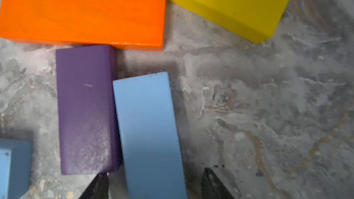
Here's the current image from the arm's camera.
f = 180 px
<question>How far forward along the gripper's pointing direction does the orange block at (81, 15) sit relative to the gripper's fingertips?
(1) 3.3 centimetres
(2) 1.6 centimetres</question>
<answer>1</answer>
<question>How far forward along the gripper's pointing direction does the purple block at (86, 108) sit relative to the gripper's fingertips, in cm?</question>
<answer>1.0 centimetres</answer>
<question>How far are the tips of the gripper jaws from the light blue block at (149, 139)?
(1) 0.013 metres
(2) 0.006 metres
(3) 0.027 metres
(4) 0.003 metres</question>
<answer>3</answer>
